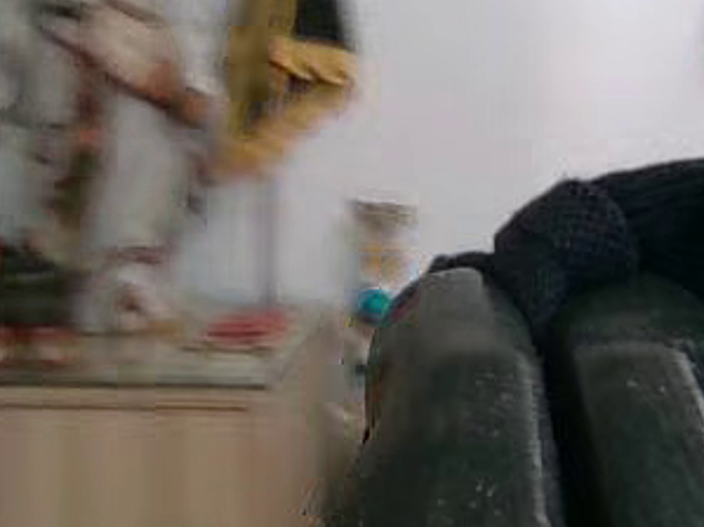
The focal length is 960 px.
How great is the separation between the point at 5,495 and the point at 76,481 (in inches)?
2.49

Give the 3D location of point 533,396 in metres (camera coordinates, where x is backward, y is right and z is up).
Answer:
(-0.070, 0.014, -0.010)

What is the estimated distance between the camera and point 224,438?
2.851 feet

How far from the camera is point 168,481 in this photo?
874mm

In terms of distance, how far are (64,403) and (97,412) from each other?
0.033m

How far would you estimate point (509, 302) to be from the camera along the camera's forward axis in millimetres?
86

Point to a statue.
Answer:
(93,67)

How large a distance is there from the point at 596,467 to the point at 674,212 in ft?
0.125

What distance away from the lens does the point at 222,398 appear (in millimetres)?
911

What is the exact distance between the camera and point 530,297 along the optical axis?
0.086 m

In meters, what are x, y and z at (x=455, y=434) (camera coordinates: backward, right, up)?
(-0.064, 0.007, -0.011)

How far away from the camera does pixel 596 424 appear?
0.067 meters

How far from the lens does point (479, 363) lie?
0.072 metres

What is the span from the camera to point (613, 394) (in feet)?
0.227
